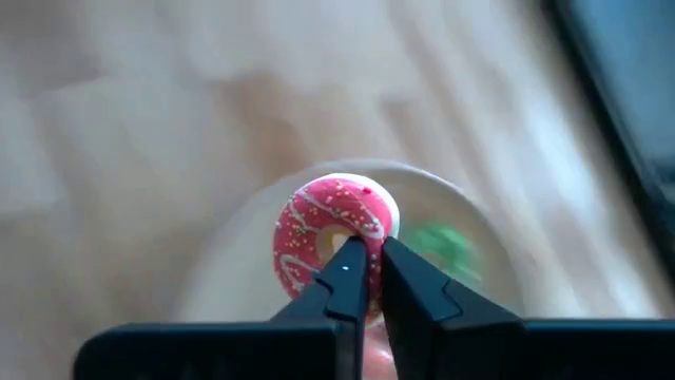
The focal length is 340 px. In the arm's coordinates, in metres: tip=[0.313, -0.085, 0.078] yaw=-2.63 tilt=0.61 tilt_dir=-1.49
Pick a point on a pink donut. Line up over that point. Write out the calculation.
Pink donut: pixel (321, 228)
Spot straight below the gripper: (318, 252)
Error right in the image ≈ -0.019 m
Error up in the image ≈ 0.006 m
Image right, in the arm's axes = (cos(yaw), sin(yaw)) = (cos(-2.63), sin(-2.63)) = (-0.872, -0.490)
Image up, in the arm's axes = (-sin(yaw), cos(yaw)) = (0.490, -0.872)
Move = error right × image right + error up × image up = -0.019 × (-0.872, -0.490) + 0.006 × (0.490, -0.872) = (0.020, 0.004) m
Goal = tip + move = (0.313, -0.085) + (0.020, 0.004) = (0.333, -0.081) m
Length of the move = √(0.020² + 0.004²) = 0.02040 m
Lined up before moving (within 0.02 m)? 0.02040 ≥ 0.02, so no
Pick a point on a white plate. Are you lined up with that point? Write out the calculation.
White plate: pixel (228, 277)
Spot straight below the gripper: (318, 252)
Error right in the image ≈ -0.048 m
Error up in the image ≈ -0.013 m
Image right, in the arm's axes = (cos(yaw), sin(yaw)) = (cos(-2.63), sin(-2.63)) = (-0.872, -0.490)
Image up, in the arm's axes = (-sin(yaw), cos(yaw)) = (0.490, -0.872)
Move = error right × image right + error up × image up = -0.048 × (-0.872, -0.490) + (-0.013) × (0.490, -0.872) = (0.035, 0.035) m
Goal = tip + move = (0.313, -0.085) + (0.035, 0.035) = (0.348, -0.050) m
Length of the move = √(0.035² + 0.035²) = 0.049 m
Lined up (within 0.02 m)? 0.049 ≥ 0.02, so no
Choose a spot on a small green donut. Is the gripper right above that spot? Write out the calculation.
Small green donut: pixel (445, 245)
Spot straight below the gripper: (318, 252)
Error right in the image ≈ 0.073 m
Error up in the image ≈ 0.005 m
Image right, in the arm's axes = (cos(yaw), sin(yaw)) = (cos(-2.63), sin(-2.63)) = (-0.872, -0.490)
Image up, in the arm's axes = (-sin(yaw), cos(yaw)) = (0.490, -0.872)
Move = error right × image right + error up × image up = 0.073 × (-0.872, -0.490) + 0.005 × (0.490, -0.872) = (-0.061, -0.040) m
Goal = tip + move = (0.313, -0.085) + (-0.061, -0.040) = (0.252, -0.125) m
Length of the move = √((-0.061)² + (-0.040)²) = 0.073 m
Lined up (within 0.02 m)? 0.073 ≥ 0.02, so no
